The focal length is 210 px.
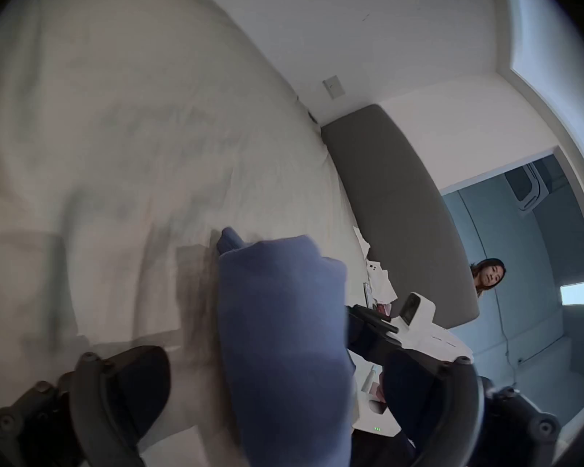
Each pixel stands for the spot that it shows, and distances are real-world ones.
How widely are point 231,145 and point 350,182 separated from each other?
1.074 m

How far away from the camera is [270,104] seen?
0.409 meters

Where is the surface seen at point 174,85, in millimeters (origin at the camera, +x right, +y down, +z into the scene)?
(-104, -140, 139)

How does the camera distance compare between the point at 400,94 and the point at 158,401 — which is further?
the point at 400,94

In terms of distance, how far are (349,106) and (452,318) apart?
4.824 ft

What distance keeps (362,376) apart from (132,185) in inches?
20.09

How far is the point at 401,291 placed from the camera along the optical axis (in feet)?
2.846

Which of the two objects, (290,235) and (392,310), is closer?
(290,235)

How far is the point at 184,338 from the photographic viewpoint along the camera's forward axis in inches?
3.41

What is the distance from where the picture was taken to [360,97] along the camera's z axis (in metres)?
1.240

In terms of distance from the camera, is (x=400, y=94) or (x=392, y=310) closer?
(x=392, y=310)

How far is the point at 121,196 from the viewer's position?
0.079m

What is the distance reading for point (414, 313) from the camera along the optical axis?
0.700 feet

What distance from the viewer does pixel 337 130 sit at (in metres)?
1.329

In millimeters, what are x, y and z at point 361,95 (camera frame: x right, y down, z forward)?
(501, -988, 1227)

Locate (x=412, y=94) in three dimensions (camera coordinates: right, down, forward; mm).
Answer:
(919, -1072, 1183)

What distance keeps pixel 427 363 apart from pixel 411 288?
95.7 centimetres

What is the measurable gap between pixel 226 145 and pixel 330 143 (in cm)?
129.6

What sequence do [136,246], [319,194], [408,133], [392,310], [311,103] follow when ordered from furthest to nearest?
[311,103] → [408,133] → [392,310] → [319,194] → [136,246]

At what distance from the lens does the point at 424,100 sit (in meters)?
1.126

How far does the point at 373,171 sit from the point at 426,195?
334 millimetres

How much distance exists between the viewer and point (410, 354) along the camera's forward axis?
0.231ft

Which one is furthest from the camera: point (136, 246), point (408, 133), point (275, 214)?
point (408, 133)
